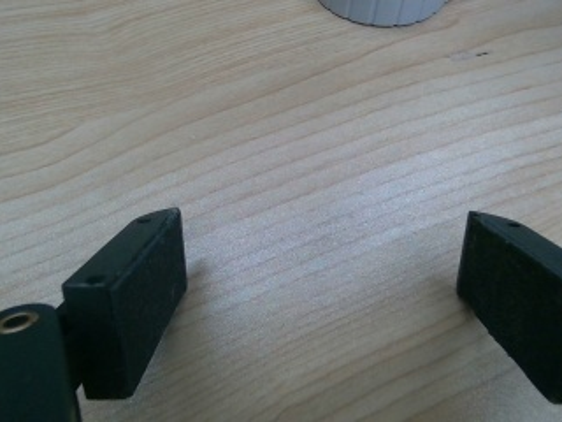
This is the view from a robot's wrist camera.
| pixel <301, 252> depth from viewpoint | 4in |
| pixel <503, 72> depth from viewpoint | 6in |
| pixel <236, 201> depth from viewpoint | 5in |
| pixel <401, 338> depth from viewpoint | 4in |
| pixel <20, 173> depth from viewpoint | 5in |
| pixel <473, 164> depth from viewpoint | 5in |
